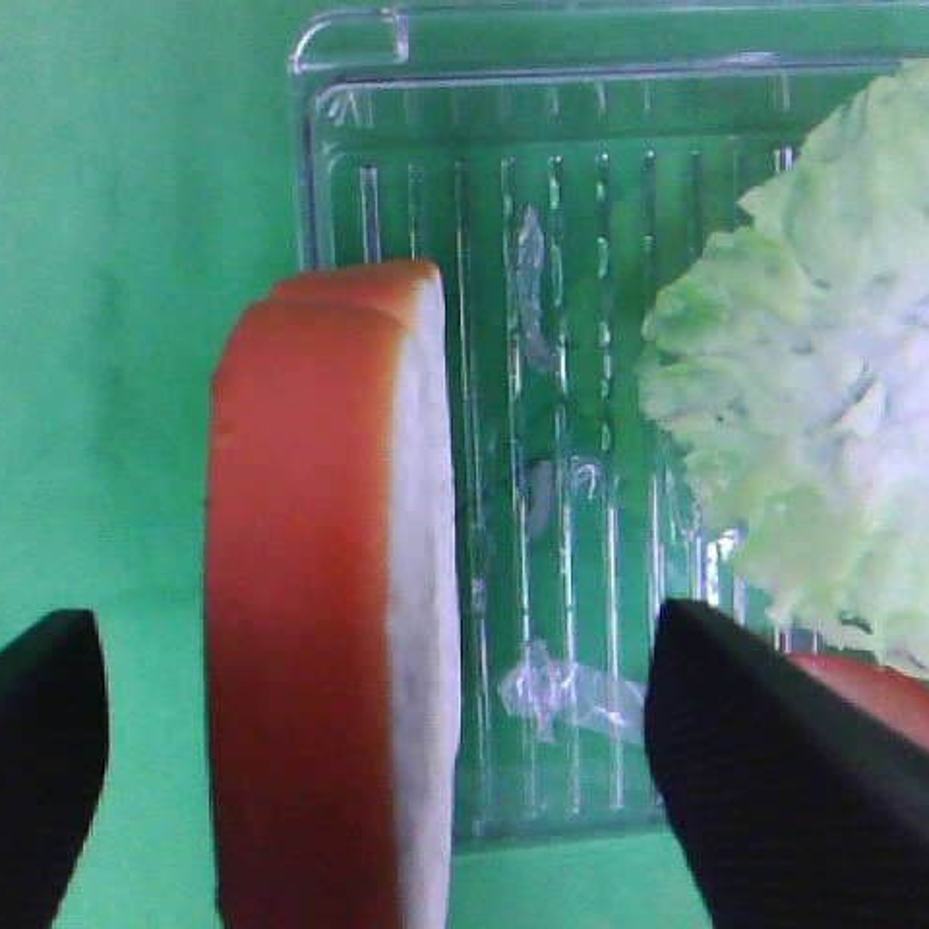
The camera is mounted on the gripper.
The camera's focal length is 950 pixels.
Is the pointing axis of your fingers within 50 millimeters of the lettuce at (842,368)? Return a boolean.
False
Tell me how much farther the gripper must advance to line up with the lettuce at (842,368). Answer in a sentence.
In the gripper's forward direction, the gap from the tips to the lettuce at (842,368) measures 77 millimeters.
vertical distance from gripper axis to the bacon strip at (900,707) (gripper frame)? Answer in a sentence.
In the tool frame, the up-or-down offset from the tool line to the bacon strip at (900,707) is 61 millimeters down.
vertical distance from gripper axis to the bread slice at (329,581) (gripper frame)? Answer in a sentence.
In the wrist camera image, the vertical offset of the bread slice at (329,581) from the gripper's pointing line is 26 millimeters up.
